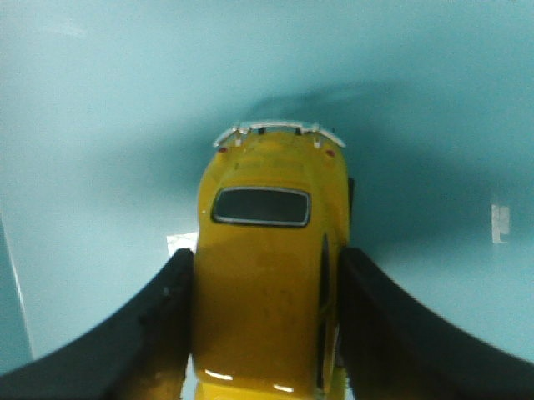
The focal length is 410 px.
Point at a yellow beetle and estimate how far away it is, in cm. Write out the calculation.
Position in the image: (273, 193)
Opposite edges: (196, 257), (336, 264)
Apparent span = √((336 - 196)² + (264 - 257)²) = 140 px
Physical span ≈ 3.6 cm
Depth = focal length · physical span / apparent span = 410 · 3.6 / 140 = 10.5 cm
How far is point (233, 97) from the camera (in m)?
0.144
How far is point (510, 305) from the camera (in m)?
0.146
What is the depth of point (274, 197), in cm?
10.6
